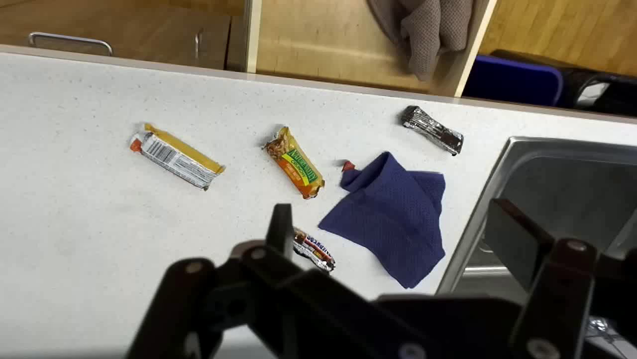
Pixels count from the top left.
Comparing the counter at (99,239) and the spot at pixel (8,169), the more distant object is the counter at (99,239).
The green-labelled granola bar at (301,172) is at a depth of 546 mm.
Between the spot at pixel (285,133) and the dark blue cloth at (393,214), the one that lies farther from the camera is the dark blue cloth at (393,214).
The z-distance from the camera to the chocolate bar at (314,249) is 642 mm.
The estimated depth of the spot at pixel (145,43) from the camera is 678 mm.
The camera's distance to the spot at pixel (92,331) comes out to 669 mm.
Between the spot at pixel (605,192) and the spot at pixel (262,222), the object deeper in the scene is the spot at pixel (605,192).
Measured from the camera, the spot at pixel (75,325) is 652 mm away.
